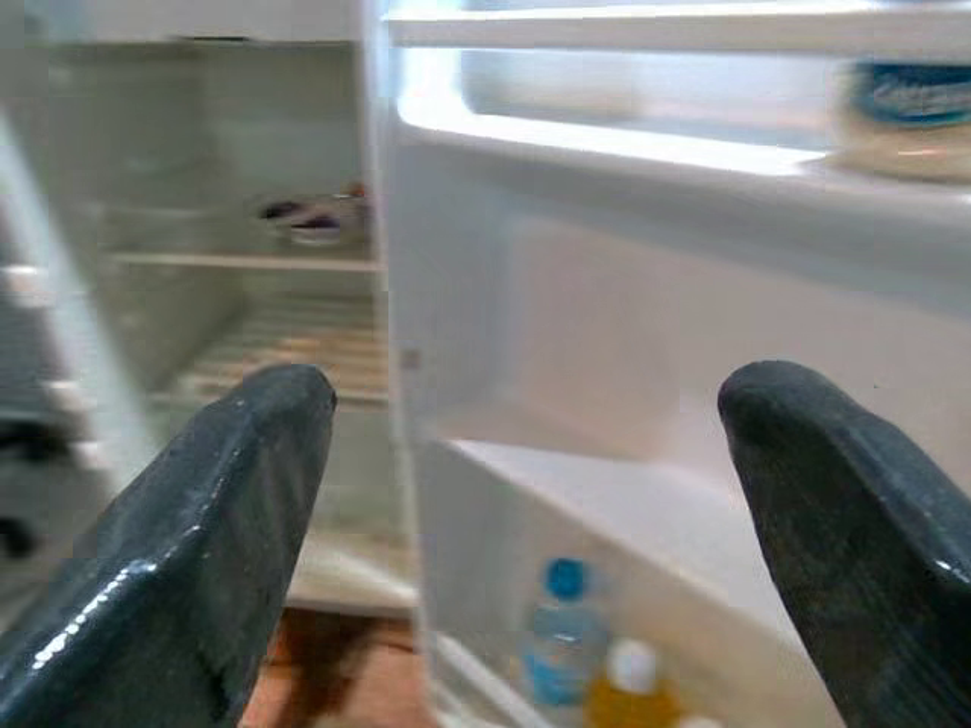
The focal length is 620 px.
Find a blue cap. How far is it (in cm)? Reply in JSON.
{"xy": [565, 572], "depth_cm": 45.3}
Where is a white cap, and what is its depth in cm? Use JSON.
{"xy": [631, 660], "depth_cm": 41.2}
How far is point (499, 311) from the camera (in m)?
0.421
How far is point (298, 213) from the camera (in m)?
0.685
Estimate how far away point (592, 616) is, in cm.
45.1
